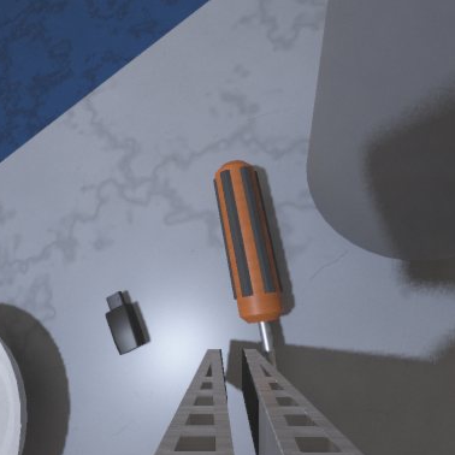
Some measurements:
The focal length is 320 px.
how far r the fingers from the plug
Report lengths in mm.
52 mm

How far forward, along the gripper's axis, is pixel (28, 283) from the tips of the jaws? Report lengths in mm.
46 mm

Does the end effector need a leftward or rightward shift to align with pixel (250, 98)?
right

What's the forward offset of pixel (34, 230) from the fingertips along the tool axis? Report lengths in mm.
54 mm

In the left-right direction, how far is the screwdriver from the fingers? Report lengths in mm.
right: 7 mm

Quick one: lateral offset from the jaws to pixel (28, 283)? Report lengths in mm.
left: 104 mm

